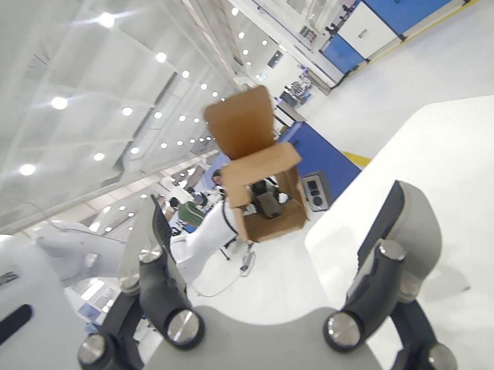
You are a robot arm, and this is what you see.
The carton located at (x=239, y=122): how wide? Tell me briefly.
Close to 82 millimetres.
How long would the carton located at (x=239, y=122) be if I held it up to a ruler? Tell me briefly.
164 millimetres.
From this vantage point, how far off is the carton located at (x=239, y=122)? Tell me briefly.
The camera is 237 millimetres from the carton located at (x=239, y=122).
